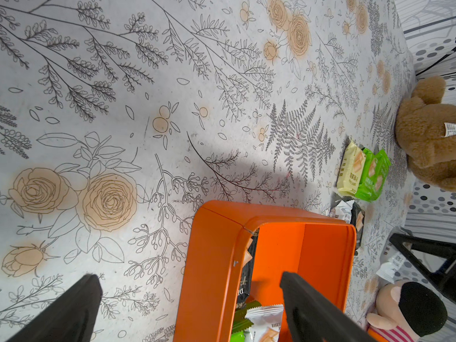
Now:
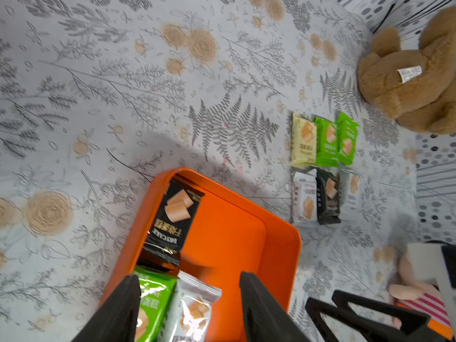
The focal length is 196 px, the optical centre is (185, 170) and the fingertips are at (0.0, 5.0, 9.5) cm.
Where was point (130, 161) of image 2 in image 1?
[207, 155]
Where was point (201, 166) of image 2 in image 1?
[268, 176]
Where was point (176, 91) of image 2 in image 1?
[265, 82]
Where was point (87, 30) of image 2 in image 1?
out of view
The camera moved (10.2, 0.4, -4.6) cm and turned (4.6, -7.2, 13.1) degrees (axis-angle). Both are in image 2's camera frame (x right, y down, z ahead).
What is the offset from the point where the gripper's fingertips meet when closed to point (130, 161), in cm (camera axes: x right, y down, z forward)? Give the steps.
Match in image 1: (207, 155)
Lens distortion: small
Corrected for the turn = (207, 155) rotated by (-4.6, 7.2, -13.1) degrees = (230, 163)
Shift in x = 230 - 130 = 100 px
Pixels from centre = 230 - 185 = 45 px
Depth = (focal length · move right - pixels from centre · move ahead) / shift = (196 · 10.2 - 45 · (-4.6)) / 100 = (1999.2 - (-207)) / 100 = 2206.2 / 100 = 22.1 cm
Right of the camera = (x - centre x) · depth / focal length = (130 - 185) · 22.1 / 196 = -6.2 cm
Down from the camera = (y - centre y) · depth / focal length = (161 - 170) · 22.1 / 196 = -1.0 cm
Offset = (right, down, depth) - fingertips = (-6.2, -1.0, 22.1) - (0.0, 5.0, 9.5) = (-6.2, -6.0, 12.6) cm
Is that point where the fingertips would close? no
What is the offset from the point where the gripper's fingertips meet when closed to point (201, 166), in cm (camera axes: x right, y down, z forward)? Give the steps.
Match in image 1: (268, 176)
Lens distortion: small
Corrected for the turn = (268, 176) rotated by (-4.6, 7.2, -13.1) degrees = (300, 169)
Shift in x = 300 - 201 = 99 px
Pixels from centre = 300 - 185 = 115 px
Depth = (focal length · move right - pixels from centre · move ahead) / shift = (196 · 10.2 - 115 · (-4.6)) / 99 = (1999.2 - (-529)) / 99 = 2528.2 / 99 = 25.5 cm
Right of the camera ≈ 2.2 cm
Down from the camera ≈ -0.4 cm
Offset = (right, down, depth) - fingertips = (2.2, -0.4, 25.5) - (0.0, 5.0, 9.5) = (2.2, -5.4, 16.0) cm
Is that point where the fingertips would close? no
